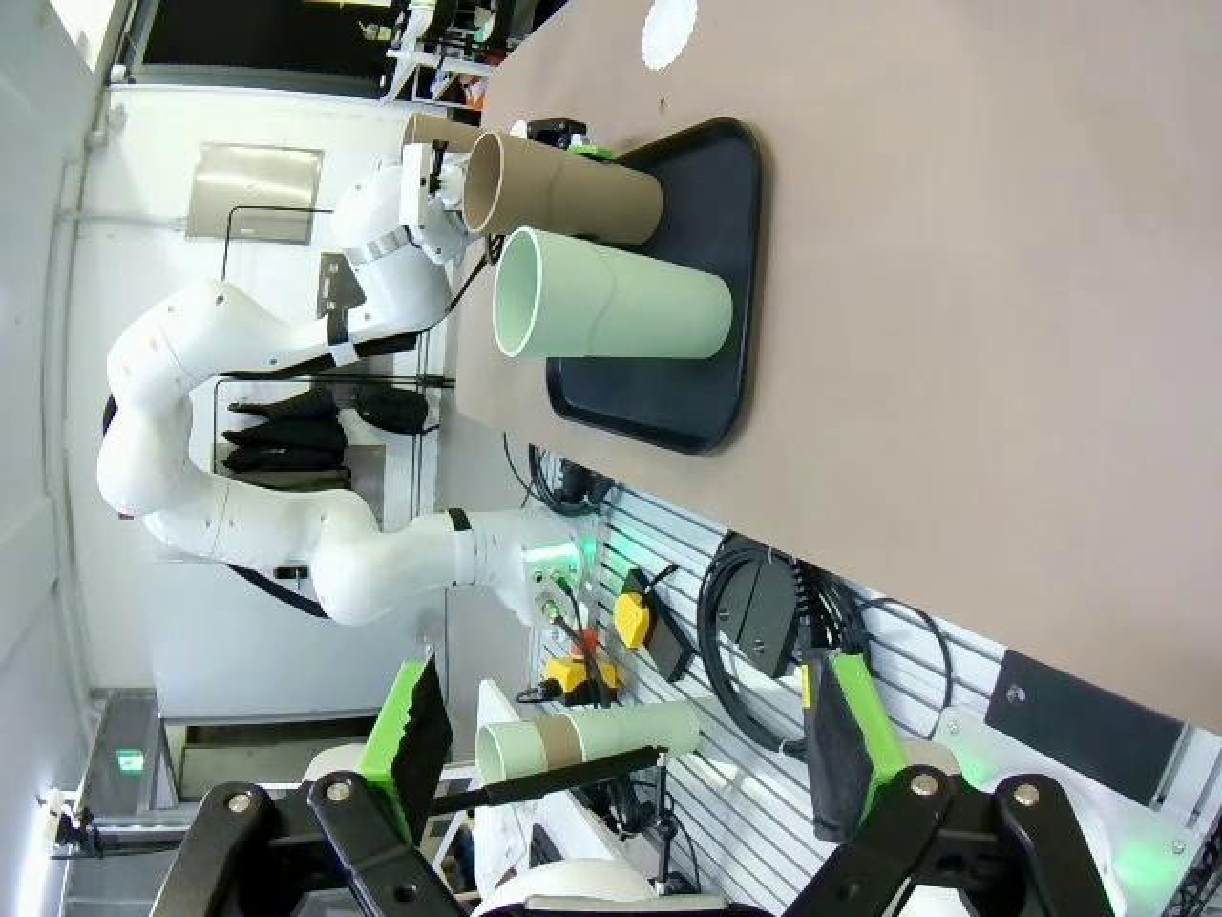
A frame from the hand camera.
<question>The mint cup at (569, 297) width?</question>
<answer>7.4 centimetres.</answer>
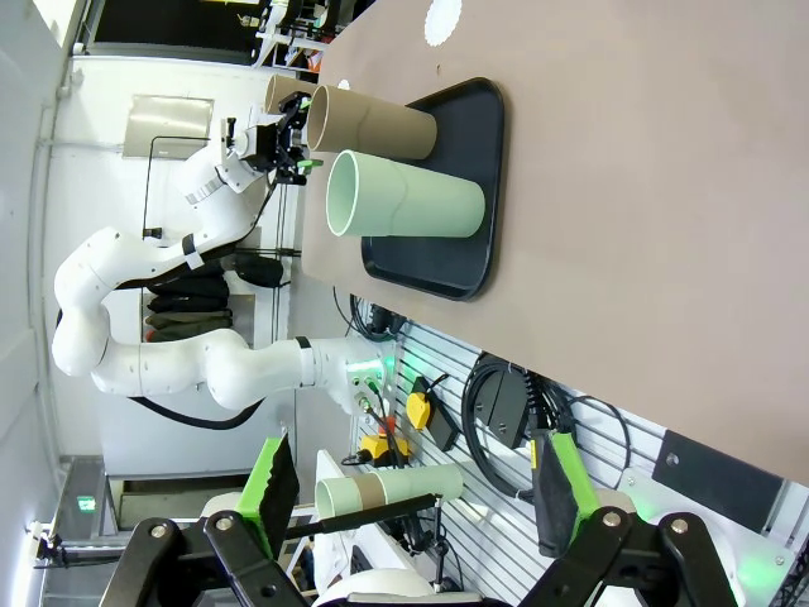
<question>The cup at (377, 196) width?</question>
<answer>7.4 centimetres.</answer>
